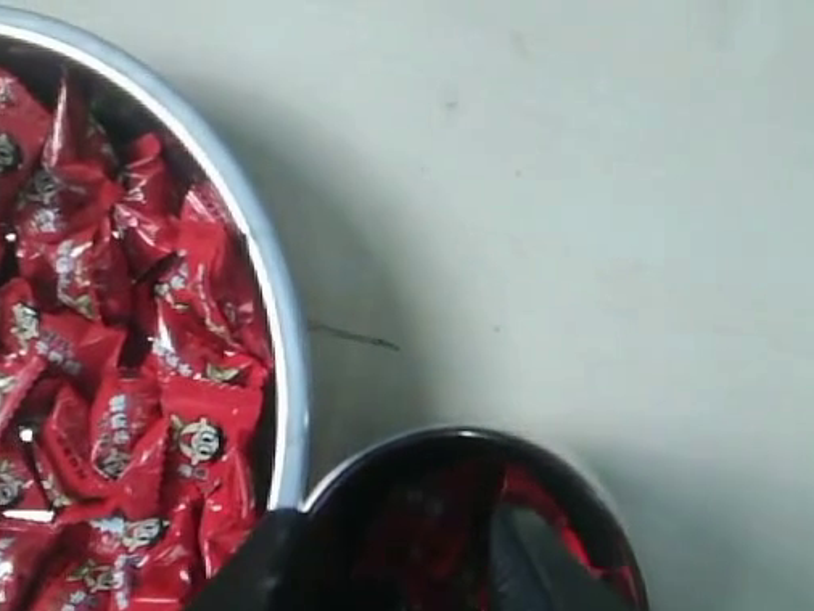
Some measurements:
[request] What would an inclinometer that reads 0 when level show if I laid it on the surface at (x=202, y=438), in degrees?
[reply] 11
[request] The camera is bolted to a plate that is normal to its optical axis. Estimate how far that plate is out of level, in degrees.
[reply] 14
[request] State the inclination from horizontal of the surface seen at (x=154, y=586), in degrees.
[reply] 20
